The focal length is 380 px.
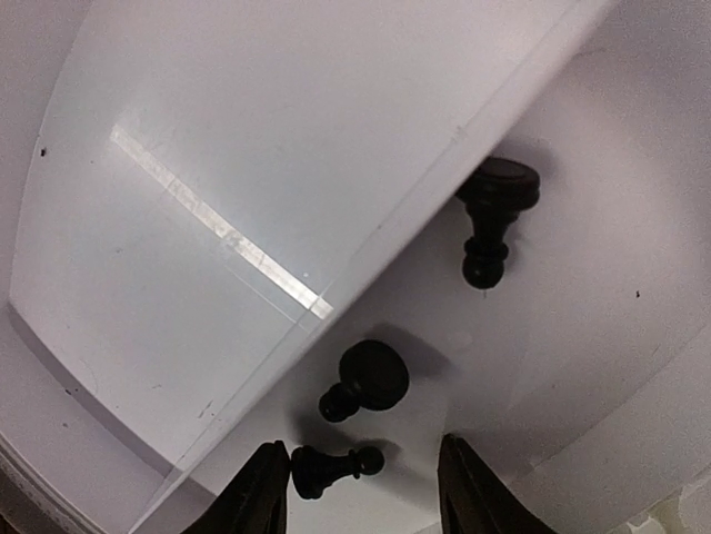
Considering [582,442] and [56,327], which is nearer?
[582,442]

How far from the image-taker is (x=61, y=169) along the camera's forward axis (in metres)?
0.085

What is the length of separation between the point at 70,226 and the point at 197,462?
3.55 inches

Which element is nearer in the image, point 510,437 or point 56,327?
point 510,437

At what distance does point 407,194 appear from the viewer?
0.235 feet

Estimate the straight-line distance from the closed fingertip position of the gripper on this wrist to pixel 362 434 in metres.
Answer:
0.007

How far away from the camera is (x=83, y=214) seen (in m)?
0.088

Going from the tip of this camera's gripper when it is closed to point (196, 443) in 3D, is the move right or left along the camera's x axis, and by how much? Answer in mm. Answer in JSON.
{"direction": "left", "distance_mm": 56}

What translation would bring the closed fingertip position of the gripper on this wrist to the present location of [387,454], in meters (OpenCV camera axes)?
(0.007, 0.000, 0.002)

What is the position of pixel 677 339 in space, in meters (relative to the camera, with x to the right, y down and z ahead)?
(0.080, 0.019, 0.070)

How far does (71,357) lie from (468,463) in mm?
138

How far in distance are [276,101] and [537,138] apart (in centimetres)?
5.1

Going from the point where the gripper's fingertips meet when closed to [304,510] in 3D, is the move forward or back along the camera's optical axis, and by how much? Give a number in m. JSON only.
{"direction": "forward", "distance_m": 0.020}

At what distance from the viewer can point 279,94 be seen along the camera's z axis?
0.227 ft

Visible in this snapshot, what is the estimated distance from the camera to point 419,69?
0.063 m

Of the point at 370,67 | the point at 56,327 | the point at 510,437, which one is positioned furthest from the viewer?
the point at 56,327

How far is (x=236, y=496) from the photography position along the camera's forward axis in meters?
0.066

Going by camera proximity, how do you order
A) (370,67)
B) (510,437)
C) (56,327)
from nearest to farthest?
(370,67) < (510,437) < (56,327)

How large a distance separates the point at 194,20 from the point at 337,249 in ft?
0.199

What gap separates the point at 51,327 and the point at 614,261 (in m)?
0.176

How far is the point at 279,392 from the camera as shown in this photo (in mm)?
94

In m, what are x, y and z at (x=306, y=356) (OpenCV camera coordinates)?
(-0.012, 0.022, 0.089)

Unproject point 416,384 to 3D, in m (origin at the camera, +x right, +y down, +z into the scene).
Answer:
(0.014, 0.028, 0.086)

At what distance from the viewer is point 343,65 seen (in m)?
0.065

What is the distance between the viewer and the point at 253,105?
71 millimetres

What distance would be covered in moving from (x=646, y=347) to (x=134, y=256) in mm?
132
